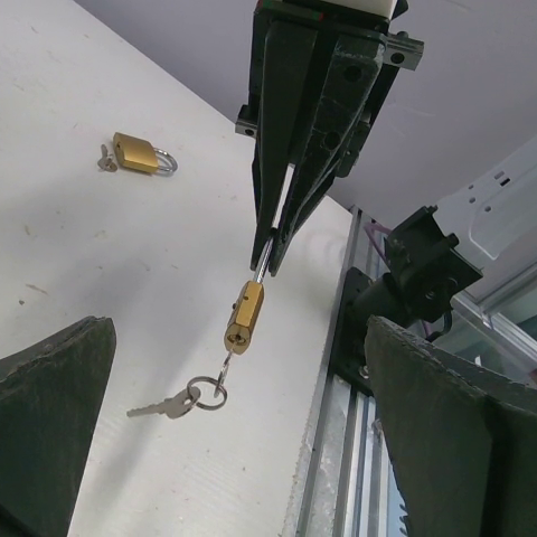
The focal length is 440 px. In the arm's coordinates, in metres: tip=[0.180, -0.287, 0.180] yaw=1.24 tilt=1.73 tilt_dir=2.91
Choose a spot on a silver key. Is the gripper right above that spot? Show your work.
Silver key: pixel (172, 411)
Where the gripper would land: (86, 501)
Error right in the picture ≈ 0.037 m
Error up in the picture ≈ 0.062 m
Picture right, in the arm's axes = (cos(yaw), sin(yaw)) = (cos(1.24), sin(1.24)) = (0.325, 0.946)
Picture up, in the arm's axes = (-sin(yaw), cos(yaw)) = (-0.946, 0.325)
Move = error right * picture right + error up * picture up = 0.037 * (0.325, 0.946) + 0.062 * (-0.946, 0.325) = (-0.047, 0.055) m
Goal = tip + move = (0.180, -0.287) + (-0.047, 0.055) = (0.133, -0.232) m
Length of the move = sqrt((-0.047)^2 + 0.055^2) = 0.072 m
Lined up (within 0.02 m)? 0.072 >= 0.02, so no
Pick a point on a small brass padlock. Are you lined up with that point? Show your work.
Small brass padlock: pixel (135, 153)
Where the gripper would land: (86, 501)
Error right in the picture ≈ -0.051 m (as if seen from straight overhead; perspective puts the point's pixel right of the landing spot)
Error up in the picture ≈ 0.331 m
Picture right, in the arm's axes = (cos(yaw), sin(yaw)) = (cos(1.24), sin(1.24)) = (0.325, 0.946)
Picture up, in the arm's axes = (-sin(yaw), cos(yaw)) = (-0.946, 0.325)
Move = error right * picture right + error up * picture up = -0.051 * (0.325, 0.946) + 0.331 * (-0.946, 0.325) = (-0.330, 0.059) m
Goal = tip + move = (0.180, -0.287) + (-0.330, 0.059) = (-0.150, -0.228) m
Length of the move = sqrt((-0.330)^2 + 0.059^2) = 0.335 m
Lined up (within 0.02 m)? 0.335 >= 0.02, so no
